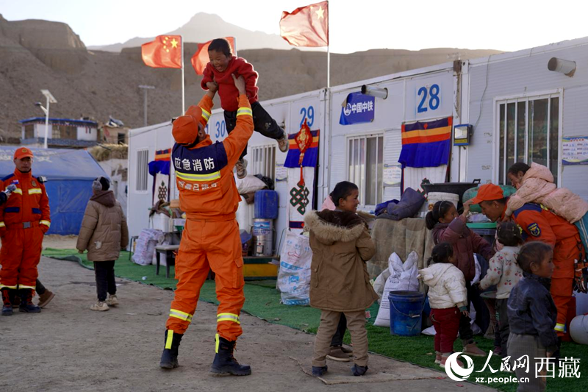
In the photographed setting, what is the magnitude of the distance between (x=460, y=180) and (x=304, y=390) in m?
5.14

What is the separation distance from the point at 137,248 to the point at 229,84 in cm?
1105

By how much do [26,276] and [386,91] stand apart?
239 inches

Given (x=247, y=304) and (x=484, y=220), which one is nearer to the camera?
(x=484, y=220)

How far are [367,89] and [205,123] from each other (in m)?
5.04

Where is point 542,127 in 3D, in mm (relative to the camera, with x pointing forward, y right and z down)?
(8391, 3129, -860)

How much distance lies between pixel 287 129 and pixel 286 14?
2296 millimetres

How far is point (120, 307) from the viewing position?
30.9 feet

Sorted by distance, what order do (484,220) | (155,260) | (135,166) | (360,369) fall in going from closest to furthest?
(360,369) < (484,220) < (155,260) < (135,166)

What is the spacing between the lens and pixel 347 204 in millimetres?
5672

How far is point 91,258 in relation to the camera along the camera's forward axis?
9.16 m

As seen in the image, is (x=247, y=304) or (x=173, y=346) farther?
(x=247, y=304)

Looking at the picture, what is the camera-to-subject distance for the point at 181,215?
15953 millimetres

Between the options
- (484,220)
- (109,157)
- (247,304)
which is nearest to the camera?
(484,220)

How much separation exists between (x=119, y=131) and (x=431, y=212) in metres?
47.9

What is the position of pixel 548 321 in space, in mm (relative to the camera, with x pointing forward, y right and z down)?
(4344, 1658, 813)

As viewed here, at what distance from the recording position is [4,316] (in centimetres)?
848

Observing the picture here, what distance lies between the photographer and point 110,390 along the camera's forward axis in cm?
493

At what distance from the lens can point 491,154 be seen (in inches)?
352

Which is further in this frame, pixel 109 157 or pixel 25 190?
pixel 109 157

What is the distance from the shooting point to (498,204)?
22.2 feet

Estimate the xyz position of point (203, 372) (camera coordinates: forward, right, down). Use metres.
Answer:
(5.60, -0.76, 1.48)

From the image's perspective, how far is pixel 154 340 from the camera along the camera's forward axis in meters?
6.96
